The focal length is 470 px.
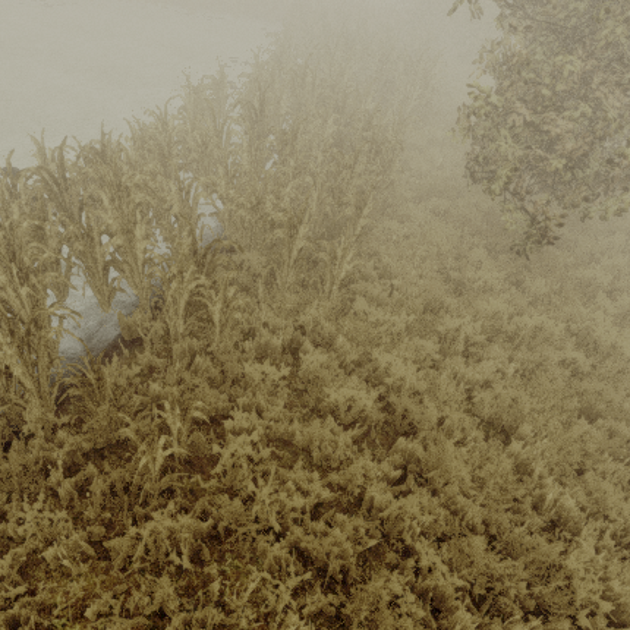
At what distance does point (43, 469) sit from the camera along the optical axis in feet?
15.0

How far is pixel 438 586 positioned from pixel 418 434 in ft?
5.54

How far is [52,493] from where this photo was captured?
4.42 meters

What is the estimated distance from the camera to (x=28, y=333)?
4177 mm

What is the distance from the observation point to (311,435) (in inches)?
213

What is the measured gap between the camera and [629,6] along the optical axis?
6.86m

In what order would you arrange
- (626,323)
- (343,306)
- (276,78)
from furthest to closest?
(276,78), (626,323), (343,306)

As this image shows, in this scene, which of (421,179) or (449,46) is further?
(449,46)

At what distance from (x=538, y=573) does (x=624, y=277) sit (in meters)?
6.64

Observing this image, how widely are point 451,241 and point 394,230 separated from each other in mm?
1030

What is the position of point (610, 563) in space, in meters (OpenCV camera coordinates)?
(2.75, 2.37, 4.81)

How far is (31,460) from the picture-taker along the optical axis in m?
4.31

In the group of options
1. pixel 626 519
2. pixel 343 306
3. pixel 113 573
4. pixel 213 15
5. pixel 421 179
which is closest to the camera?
pixel 113 573

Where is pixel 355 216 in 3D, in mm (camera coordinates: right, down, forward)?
(598, -1577, 7734)

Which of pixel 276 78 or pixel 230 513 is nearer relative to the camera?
pixel 230 513

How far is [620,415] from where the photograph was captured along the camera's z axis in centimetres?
640

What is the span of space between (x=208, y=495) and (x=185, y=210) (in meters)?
4.45

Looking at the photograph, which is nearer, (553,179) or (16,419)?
(16,419)

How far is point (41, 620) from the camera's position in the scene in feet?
11.0

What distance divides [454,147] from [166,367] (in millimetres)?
10490

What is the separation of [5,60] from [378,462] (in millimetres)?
19687

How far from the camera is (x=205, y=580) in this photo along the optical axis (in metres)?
4.15

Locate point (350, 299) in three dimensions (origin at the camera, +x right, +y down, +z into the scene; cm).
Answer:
(53, -23, 773)
